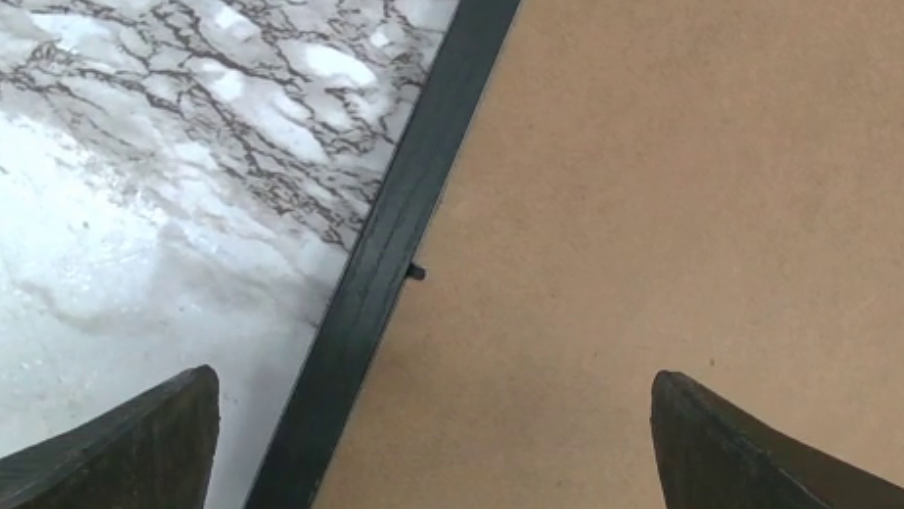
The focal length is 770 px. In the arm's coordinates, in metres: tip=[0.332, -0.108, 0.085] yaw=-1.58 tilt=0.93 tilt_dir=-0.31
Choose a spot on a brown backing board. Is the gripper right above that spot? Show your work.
Brown backing board: at (771, 163)
Spot straight below the gripper: (361, 363)
Error right in the picture ≈ 0.137 m
Error up in the picture ≈ 0.061 m
Picture right, in the arm's axes = (cos(yaw), sin(yaw)) = (cos(-1.58), sin(-1.58)) = (-0.009, -1.000)
Picture up, in the arm's axes = (-sin(yaw), cos(yaw)) = (1.000, -0.009)
Move = error right × picture right + error up × picture up = 0.137 × (-0.009, -1.000) + 0.061 × (1.000, -0.009) = (0.060, -0.138) m
Goal = tip + move = (0.332, -0.108) + (0.060, -0.138) = (0.392, -0.246) m
Length of the move = √(0.060² + (-0.138)²) = 0.150 m
Lined up (within 0.02 m)? 0.150 ≥ 0.02, so no
